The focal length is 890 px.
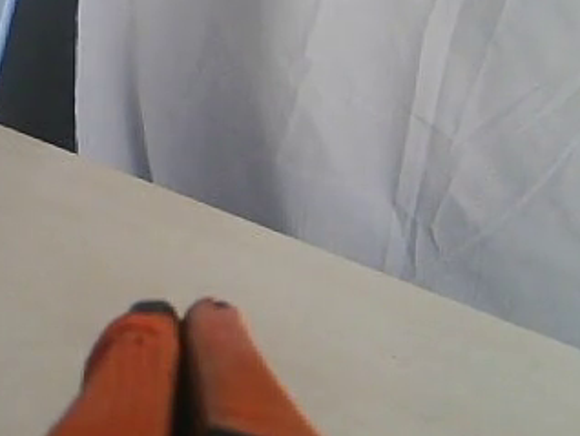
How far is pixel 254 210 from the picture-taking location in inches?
34.16

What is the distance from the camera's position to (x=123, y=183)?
706mm

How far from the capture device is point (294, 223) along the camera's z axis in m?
0.865

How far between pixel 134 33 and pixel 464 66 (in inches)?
11.82

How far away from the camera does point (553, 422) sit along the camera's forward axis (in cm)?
62.7

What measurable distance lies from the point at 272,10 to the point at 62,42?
0.288m

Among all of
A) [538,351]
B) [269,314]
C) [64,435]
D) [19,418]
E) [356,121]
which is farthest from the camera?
[356,121]

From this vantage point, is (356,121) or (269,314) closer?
(269,314)

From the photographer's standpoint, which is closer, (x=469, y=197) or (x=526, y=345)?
(x=526, y=345)

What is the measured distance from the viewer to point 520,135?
0.815m

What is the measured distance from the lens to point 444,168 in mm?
834

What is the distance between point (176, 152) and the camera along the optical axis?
0.865 meters

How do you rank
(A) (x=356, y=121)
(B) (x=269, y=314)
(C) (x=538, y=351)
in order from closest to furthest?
(B) (x=269, y=314) → (C) (x=538, y=351) → (A) (x=356, y=121)

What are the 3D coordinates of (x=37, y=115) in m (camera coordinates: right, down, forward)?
(-0.287, -0.115, 0.994)

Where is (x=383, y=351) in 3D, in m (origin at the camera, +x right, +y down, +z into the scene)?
(0.061, 0.087, 0.623)

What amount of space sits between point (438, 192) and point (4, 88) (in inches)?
19.45

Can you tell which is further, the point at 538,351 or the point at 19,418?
the point at 538,351

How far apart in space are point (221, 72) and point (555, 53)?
0.286m

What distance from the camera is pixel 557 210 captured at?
2.755 ft

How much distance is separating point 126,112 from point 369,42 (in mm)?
247

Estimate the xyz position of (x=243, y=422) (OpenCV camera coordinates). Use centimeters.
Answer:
(-0.5, 1.9, 8.8)

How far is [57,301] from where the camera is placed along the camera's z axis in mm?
528

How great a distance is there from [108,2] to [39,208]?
27.1cm
